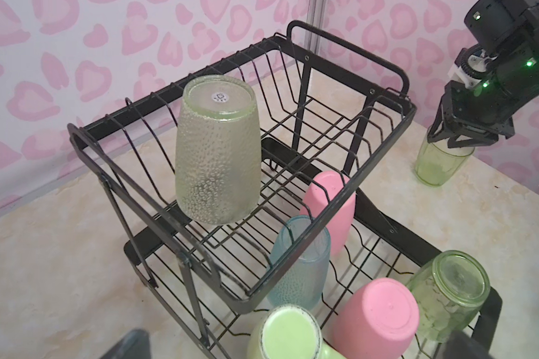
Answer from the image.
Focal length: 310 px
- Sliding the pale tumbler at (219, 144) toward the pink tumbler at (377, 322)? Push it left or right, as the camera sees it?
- Right
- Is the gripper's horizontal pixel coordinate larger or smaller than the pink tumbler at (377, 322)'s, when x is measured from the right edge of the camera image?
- Larger
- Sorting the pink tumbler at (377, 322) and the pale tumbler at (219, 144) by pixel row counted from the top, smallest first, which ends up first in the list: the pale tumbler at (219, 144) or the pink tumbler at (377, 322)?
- The pale tumbler
